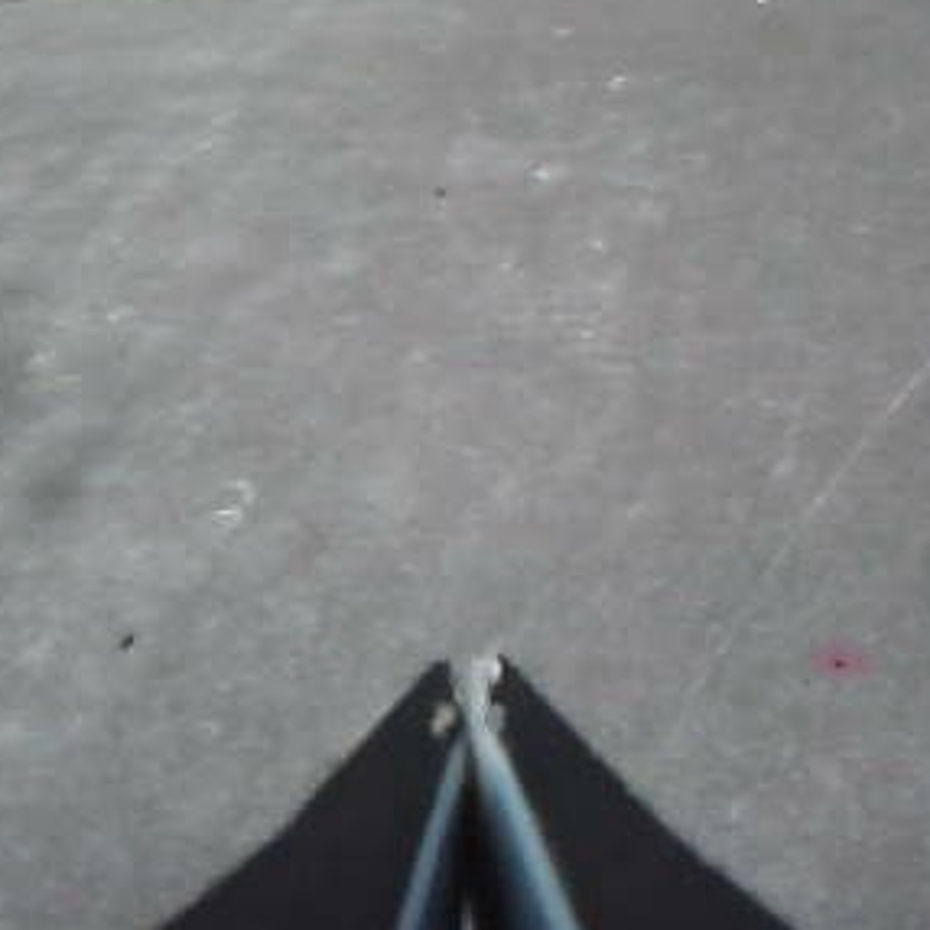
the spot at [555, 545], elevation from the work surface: 0.0 centimeters
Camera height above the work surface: 21.5 centimeters
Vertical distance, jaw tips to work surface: 12.0 centimeters
